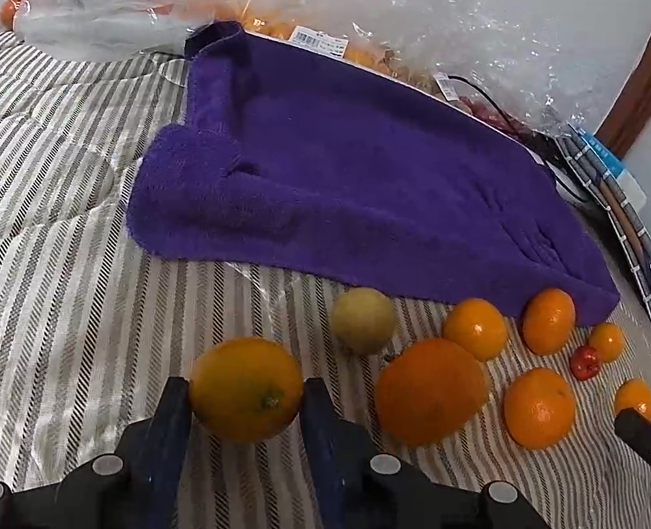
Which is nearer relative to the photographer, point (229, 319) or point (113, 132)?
point (229, 319)

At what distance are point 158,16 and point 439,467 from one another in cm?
29.3

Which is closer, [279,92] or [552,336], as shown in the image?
[552,336]

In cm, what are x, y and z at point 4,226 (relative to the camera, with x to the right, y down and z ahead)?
(-13.6, -1.9, 13.1)

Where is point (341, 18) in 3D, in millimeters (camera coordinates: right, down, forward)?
(31, -278, 395)

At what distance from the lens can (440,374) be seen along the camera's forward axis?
0.435 ft

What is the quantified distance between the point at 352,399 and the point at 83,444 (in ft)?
0.33

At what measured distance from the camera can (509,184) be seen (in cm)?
35.7

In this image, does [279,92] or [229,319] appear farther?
[279,92]

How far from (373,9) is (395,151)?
23.6cm

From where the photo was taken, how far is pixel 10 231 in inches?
5.19

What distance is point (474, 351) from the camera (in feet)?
0.59

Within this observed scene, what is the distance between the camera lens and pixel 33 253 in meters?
0.13

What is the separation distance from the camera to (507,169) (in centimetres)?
37.0

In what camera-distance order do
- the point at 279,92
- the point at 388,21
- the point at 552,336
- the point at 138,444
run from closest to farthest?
the point at 138,444, the point at 552,336, the point at 279,92, the point at 388,21

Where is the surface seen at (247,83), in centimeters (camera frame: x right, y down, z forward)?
(-5.1, -13.1, 26.4)

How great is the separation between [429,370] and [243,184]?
9.6 cm

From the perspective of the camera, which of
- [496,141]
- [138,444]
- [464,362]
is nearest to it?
[138,444]

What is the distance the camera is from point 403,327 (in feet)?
0.62

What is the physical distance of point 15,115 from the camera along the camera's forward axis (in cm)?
17.8

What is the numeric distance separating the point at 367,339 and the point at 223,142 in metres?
0.10

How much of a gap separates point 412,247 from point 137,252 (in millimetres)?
122

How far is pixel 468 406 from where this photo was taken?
0.13 m
